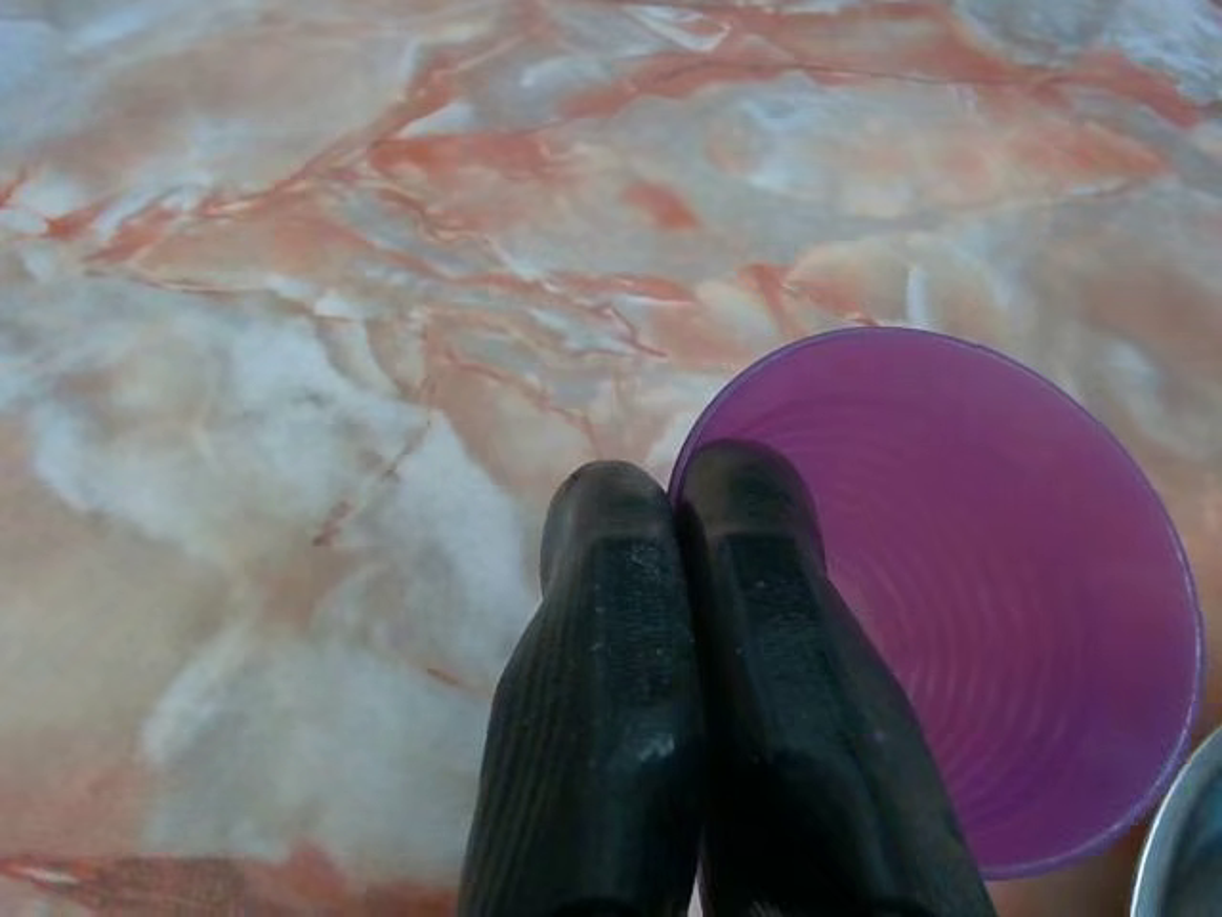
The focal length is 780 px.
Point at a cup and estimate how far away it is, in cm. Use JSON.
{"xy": [991, 610], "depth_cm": 13.0}
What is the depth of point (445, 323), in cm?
22.5
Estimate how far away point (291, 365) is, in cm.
20.9
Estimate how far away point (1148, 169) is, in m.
0.329
